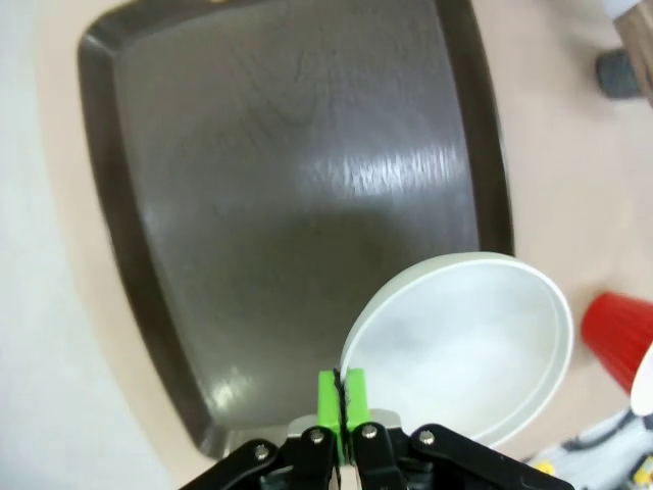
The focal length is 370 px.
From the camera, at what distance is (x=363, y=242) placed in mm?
274

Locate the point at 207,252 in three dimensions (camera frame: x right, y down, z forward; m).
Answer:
(-0.081, 0.000, 0.262)

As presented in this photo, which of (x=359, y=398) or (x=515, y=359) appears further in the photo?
(x=515, y=359)

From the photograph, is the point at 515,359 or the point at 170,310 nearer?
the point at 515,359

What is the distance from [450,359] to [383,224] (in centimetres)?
12.2

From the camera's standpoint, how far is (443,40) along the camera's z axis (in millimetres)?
238

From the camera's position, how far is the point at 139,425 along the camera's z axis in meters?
0.301

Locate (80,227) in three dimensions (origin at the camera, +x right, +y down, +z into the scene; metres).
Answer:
(-0.187, -0.020, 0.248)

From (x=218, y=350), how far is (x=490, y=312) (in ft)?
0.686

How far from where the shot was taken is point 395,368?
7.15 inches

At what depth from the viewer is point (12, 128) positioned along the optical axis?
0.705 feet

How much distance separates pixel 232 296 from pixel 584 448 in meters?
0.724

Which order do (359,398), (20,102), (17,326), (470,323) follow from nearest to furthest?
(359,398), (470,323), (20,102), (17,326)

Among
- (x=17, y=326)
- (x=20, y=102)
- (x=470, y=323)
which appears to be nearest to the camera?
(x=470, y=323)

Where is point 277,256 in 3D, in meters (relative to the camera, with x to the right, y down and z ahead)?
(-0.030, 0.003, 0.268)

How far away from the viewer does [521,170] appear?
10.04 inches

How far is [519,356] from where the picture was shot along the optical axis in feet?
0.558

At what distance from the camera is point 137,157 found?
241mm

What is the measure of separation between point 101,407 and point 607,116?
1.801 feet

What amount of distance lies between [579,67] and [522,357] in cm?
25.7

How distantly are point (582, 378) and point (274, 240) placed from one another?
1.170 feet

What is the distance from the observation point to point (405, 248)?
11.01 inches

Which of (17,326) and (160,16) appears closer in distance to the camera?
(160,16)
